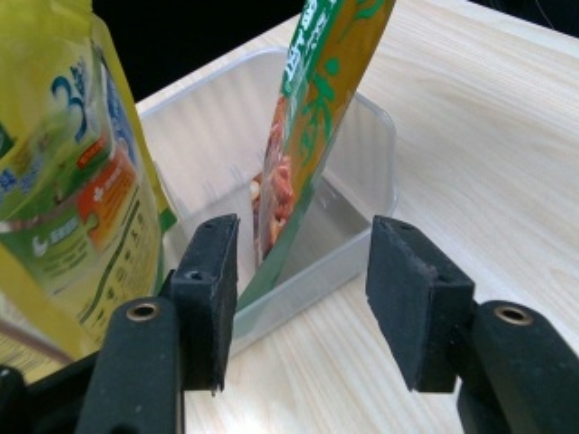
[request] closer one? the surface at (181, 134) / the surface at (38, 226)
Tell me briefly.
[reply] Looks like the surface at (38, 226).
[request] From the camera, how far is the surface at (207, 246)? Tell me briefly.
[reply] The surface at (207, 246) sits about 8.7 cm away.
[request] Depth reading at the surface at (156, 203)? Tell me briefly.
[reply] Roughly 25.8 cm from the viewpoint.
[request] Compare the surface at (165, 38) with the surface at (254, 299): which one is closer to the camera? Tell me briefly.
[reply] I'd say the surface at (254, 299).
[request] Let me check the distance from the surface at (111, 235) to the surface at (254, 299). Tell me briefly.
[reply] I get 7.8 cm.
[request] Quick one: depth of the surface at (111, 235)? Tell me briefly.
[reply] Maybe 18.1 cm.
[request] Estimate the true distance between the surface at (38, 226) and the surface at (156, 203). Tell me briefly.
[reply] The distance is about 12.7 cm.
